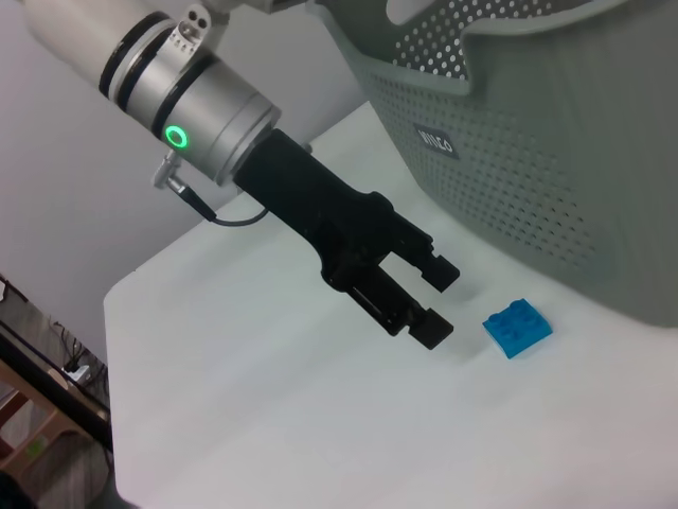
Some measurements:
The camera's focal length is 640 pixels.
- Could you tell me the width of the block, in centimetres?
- 3.1 centimeters.
